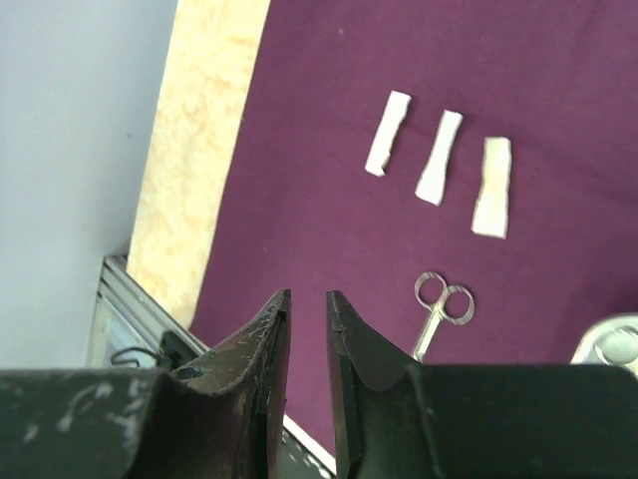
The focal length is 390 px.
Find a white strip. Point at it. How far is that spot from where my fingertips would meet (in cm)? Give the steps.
Where the fingertips would meet: pixel (309, 296), depth: about 14.9 cm
White strip: pixel (431, 185), depth: about 31.8 cm
Ahead = object depth - fingertip depth = 31.8 - 14.9 = 16.9 cm
Right of the fingertips: about 9.5 cm
Down from the fingertips: about -6.7 cm
Straight-line distance = sqrt(ahead^2 + right^2 + down^2) = sqrt(16.9^2 + 9.5^2 + (-6.7)^2) = 20.5 cm
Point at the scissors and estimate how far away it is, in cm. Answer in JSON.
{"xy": [437, 314], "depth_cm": 32.0}
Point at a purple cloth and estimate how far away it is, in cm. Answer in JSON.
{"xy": [539, 74], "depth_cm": 26.9}
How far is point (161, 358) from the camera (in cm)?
54.9
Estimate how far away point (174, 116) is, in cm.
53.4
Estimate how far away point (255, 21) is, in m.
0.434
